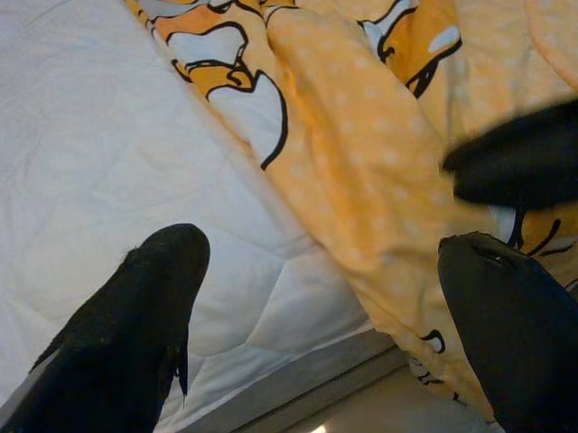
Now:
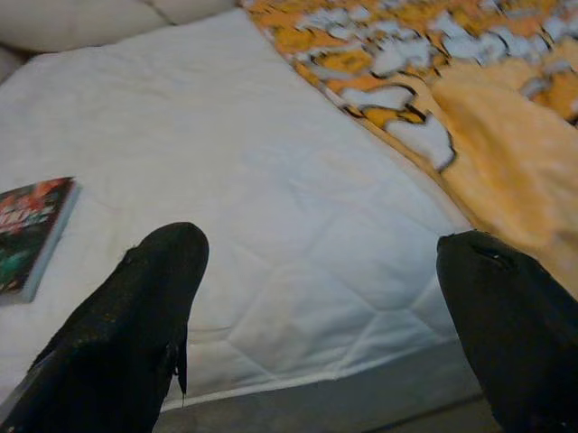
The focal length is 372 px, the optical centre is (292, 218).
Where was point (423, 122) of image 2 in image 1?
[251, 88]
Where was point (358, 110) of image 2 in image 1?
[186, 71]
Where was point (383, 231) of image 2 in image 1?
hidden
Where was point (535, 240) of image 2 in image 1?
[364, 263]
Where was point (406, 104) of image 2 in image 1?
[238, 57]
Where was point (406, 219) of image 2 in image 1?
[228, 238]
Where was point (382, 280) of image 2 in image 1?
[202, 324]
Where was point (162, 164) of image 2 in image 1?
out of view
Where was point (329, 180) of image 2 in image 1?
[139, 190]
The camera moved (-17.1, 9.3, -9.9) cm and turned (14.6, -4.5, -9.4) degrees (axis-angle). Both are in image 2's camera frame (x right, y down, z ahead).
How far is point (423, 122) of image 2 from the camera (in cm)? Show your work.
In image 1: (251, 88)
Lens distortion: small
With the camera's turn undone = (251, 88) rotated by (-14.6, 4.5, 9.4) degrees = (295, 185)
Shift in x = 295 - 423 = -128 px
Pixels from centre = 295 - 292 = 3 px
Depth = (focal length × move right - pixels from centre × move ahead) / shift = (372 × (-17.1) - 3 × (-9.9)) / (-128) = (-6361.2 - (-29.7)) / (-128) = -6331.5 / (-128) = 49.5 cm
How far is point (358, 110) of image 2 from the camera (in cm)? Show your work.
In image 1: (186, 71)
Lens distortion: small
With the camera's turn undone = (186, 71) rotated by (-14.6, 4.5, 9.4) degrees = (239, 162)
Shift in x = 239 - 358 = -119 px
Pixels from centre = 239 - 292 = -53 px
Depth = (focal length × move right - pixels from centre × move ahead) / shift = (372 × (-17.1) - (-53) × (-9.9)) / (-119) = (-6361.2 - 524.7) / (-119) = -6885.9 / (-119) = 57.9 cm
